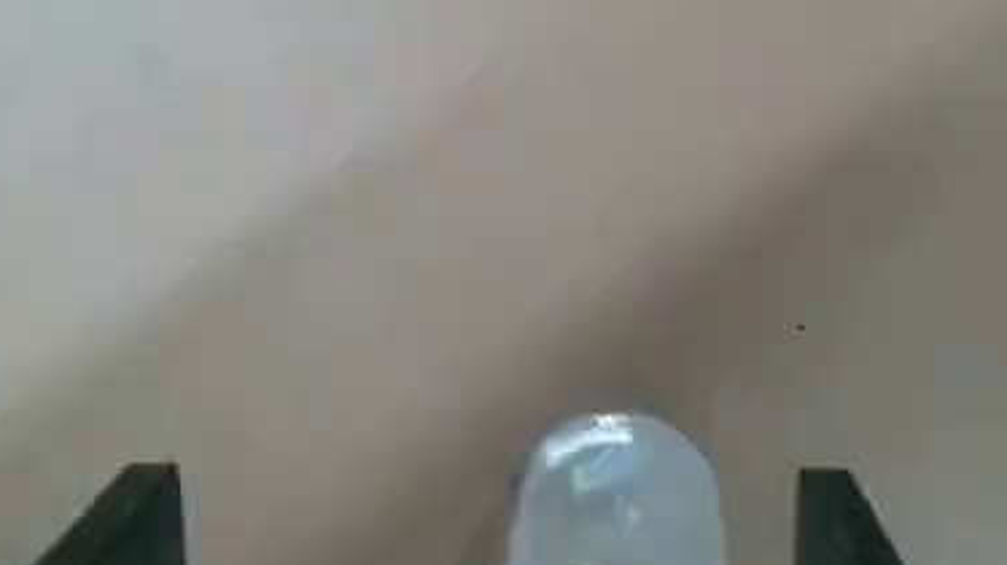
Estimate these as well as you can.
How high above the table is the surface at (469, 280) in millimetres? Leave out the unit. 0
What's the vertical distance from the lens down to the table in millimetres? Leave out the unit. 462
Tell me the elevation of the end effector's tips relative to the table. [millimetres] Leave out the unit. 312
